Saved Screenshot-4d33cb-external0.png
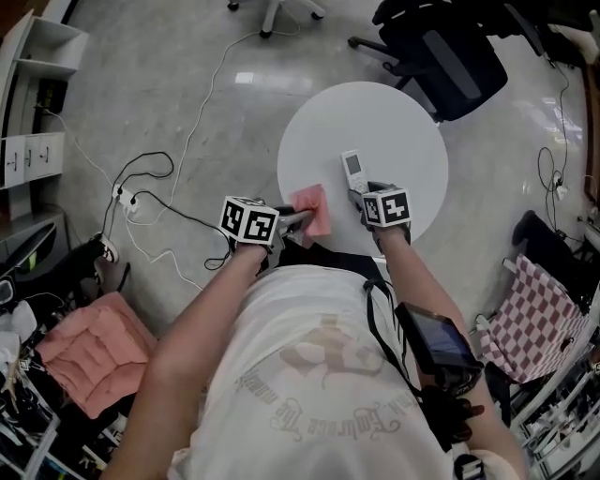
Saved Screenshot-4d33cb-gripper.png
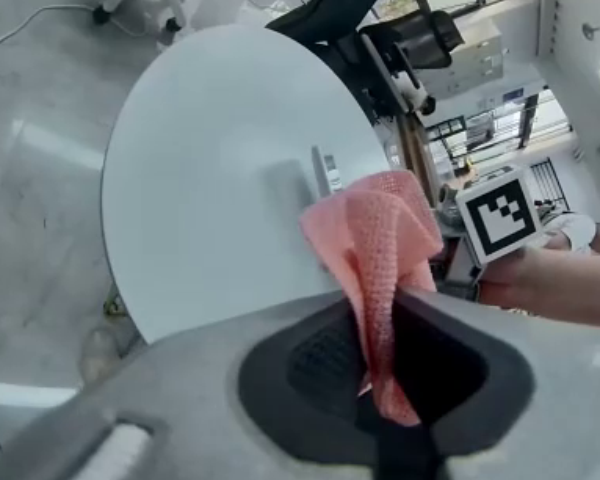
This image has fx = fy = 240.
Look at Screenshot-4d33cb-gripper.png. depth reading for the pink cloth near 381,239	9.6cm
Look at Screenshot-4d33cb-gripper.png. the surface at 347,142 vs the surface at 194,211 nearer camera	the surface at 194,211
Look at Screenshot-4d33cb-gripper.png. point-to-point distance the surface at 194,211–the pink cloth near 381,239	13.7cm
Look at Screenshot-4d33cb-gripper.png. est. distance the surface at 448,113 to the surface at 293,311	432.3cm
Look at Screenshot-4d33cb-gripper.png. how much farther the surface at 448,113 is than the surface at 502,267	284.4cm
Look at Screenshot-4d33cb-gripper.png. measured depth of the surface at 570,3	56.1cm
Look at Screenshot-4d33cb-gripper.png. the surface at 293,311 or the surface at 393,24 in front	the surface at 293,311
